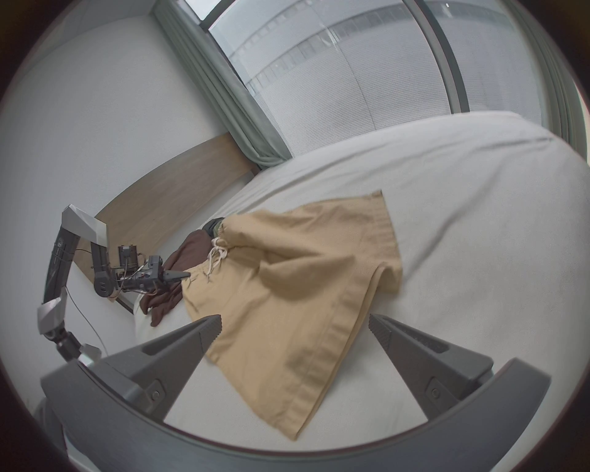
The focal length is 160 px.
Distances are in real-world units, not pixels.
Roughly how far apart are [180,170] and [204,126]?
1.593 ft

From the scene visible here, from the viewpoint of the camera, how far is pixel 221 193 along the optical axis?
1136 millimetres

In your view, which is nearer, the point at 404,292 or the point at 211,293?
the point at 404,292

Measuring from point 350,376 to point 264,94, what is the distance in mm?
1595

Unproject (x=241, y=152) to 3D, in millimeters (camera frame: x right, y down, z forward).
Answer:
(-462, -729, 1258)

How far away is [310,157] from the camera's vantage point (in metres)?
0.92

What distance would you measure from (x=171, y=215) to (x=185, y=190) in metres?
0.20

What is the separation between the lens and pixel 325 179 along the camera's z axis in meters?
0.49

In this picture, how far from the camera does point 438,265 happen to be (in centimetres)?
14.3

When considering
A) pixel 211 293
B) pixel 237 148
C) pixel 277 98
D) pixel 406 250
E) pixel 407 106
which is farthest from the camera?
pixel 237 148

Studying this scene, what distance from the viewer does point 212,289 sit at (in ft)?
1.12

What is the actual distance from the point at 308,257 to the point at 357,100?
120.5 cm

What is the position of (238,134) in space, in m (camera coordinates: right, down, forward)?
(-0.461, -0.833, 1.131)

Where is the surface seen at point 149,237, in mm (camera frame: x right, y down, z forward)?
(-832, 8, 715)

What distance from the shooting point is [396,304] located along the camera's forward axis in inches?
5.63

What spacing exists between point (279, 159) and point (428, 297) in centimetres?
137.3

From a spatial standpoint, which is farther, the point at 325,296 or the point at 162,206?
the point at 162,206

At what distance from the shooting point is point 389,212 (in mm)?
248

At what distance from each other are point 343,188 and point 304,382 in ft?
1.31

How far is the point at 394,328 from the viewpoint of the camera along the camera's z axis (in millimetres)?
65

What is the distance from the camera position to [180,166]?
876mm

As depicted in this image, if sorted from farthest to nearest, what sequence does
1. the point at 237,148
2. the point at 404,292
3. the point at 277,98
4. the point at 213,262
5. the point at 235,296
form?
the point at 237,148
the point at 277,98
the point at 213,262
the point at 235,296
the point at 404,292

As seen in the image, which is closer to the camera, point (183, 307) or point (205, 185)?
point (183, 307)
